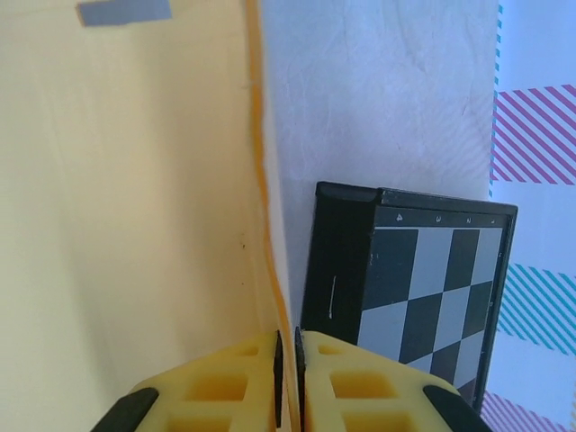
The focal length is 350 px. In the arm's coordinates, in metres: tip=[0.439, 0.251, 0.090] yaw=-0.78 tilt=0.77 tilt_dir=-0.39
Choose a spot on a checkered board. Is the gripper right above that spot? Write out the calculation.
Checkered board: at (428, 274)
Going straight down, the gripper lands at: (170, 278)
Error right in the image ≈ 0.135 m
Error up in the image ≈ -0.021 m
Image right, in the arm's axes = (cos(yaw), sin(yaw)) = (cos(-0.78), sin(-0.78)) = (0.711, -0.703)
Image up, in the arm's axes = (-sin(yaw), cos(yaw)) = (0.703, 0.711)
Move = error right · image right + error up · image up = 0.135 · (0.711, -0.703) + (-0.021) · (0.703, 0.711) = (0.081, -0.110) m
New position = tip + move = (0.439, 0.251) + (0.081, -0.110) = (0.520, 0.141) m
Distance to move = √(0.081² + (-0.110)²) = 0.137 m
Lined up (within 0.02 m)? 0.137 ≥ 0.02, so no
